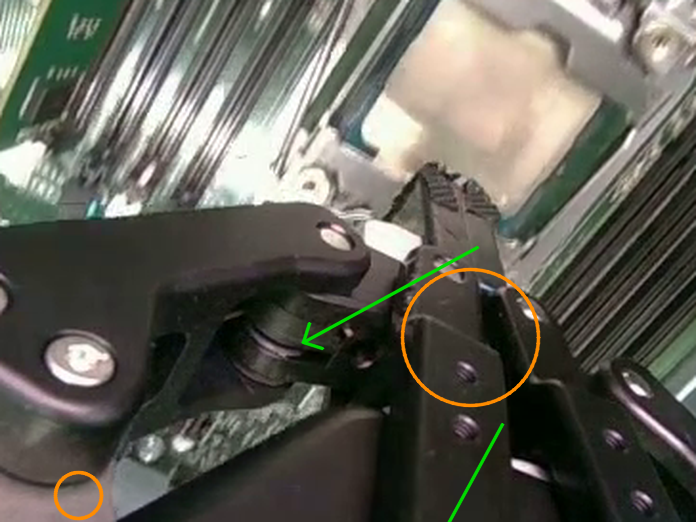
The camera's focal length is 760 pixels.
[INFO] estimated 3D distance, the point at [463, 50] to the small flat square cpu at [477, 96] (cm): 1.1
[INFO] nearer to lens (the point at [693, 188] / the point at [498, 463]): point at [498, 463]
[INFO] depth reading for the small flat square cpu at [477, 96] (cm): 16.6
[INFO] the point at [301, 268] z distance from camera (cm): 10.3
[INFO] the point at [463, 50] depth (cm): 16.2
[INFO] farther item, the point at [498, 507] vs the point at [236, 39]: point at [236, 39]
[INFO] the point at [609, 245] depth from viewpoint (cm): 18.9
